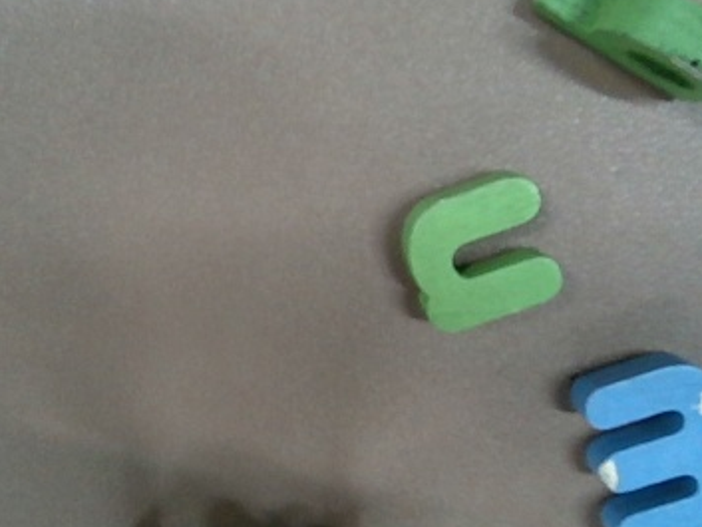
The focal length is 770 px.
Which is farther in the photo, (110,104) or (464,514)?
(464,514)

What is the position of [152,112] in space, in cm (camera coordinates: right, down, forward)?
(-3.4, -2.6, 13.2)

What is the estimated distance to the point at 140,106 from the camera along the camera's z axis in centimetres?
13.1

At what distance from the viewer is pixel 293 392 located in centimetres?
14.4

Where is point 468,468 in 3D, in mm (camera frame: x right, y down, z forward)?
(23, 40, 150)

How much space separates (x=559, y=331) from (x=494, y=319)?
1.3 cm

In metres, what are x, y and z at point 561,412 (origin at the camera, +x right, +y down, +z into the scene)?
(0.040, 0.029, 0.149)

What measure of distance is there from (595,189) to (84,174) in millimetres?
90

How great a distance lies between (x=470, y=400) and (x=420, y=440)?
12 mm

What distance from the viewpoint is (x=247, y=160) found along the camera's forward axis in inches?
5.30

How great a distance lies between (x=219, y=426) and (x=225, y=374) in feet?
0.035

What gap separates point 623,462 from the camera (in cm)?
14.3

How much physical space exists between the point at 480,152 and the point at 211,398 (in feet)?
0.218

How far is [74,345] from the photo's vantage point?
0.139 meters

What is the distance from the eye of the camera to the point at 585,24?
0.413ft

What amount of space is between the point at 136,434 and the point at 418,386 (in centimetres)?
5.5

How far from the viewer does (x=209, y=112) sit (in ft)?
0.435

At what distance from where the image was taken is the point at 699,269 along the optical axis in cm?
14.4

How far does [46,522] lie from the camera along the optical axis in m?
0.147
